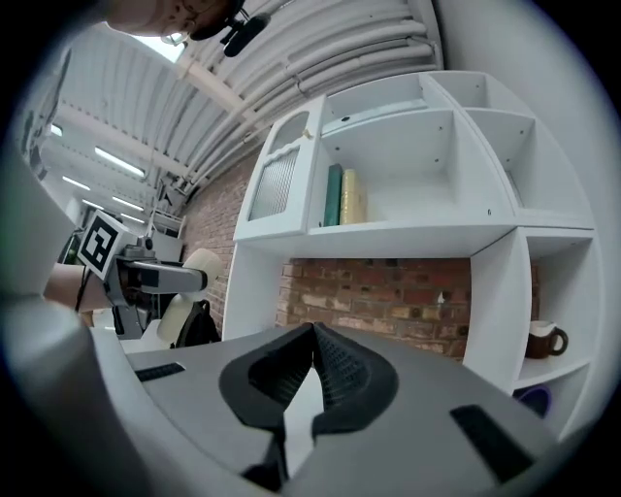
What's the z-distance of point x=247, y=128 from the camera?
1.25 m.

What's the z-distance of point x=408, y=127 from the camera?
0.31 m.

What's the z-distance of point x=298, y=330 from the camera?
0.10 m.

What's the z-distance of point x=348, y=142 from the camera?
0.41 m.

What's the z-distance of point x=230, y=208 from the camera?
1.38 m.

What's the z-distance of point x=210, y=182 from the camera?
2.24 m.

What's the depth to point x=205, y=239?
1.56 m.

